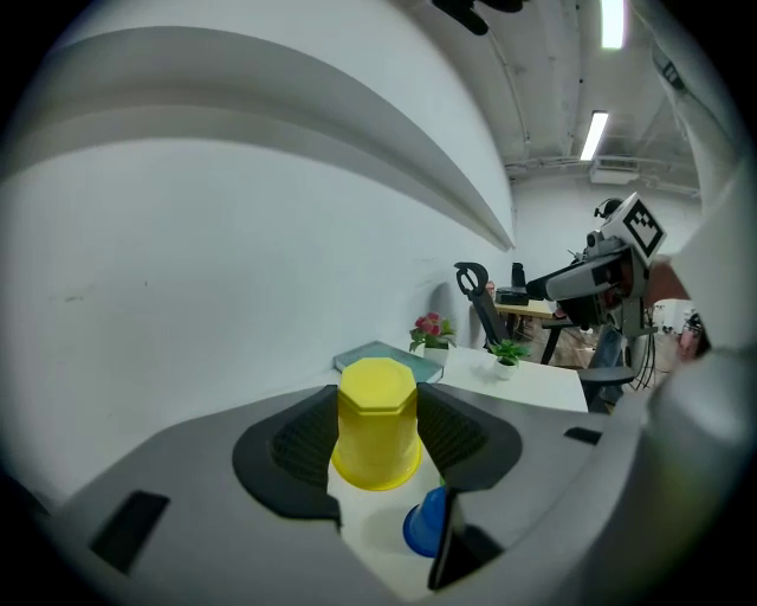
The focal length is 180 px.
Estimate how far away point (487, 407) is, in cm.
5.7
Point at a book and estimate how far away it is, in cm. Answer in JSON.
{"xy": [427, 371], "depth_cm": 40.0}
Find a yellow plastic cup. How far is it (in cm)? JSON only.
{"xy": [376, 453], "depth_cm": 8.9}
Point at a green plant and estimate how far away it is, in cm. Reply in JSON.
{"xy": [432, 331], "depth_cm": 43.8}
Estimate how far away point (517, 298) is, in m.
1.230
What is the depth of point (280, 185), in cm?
33.3
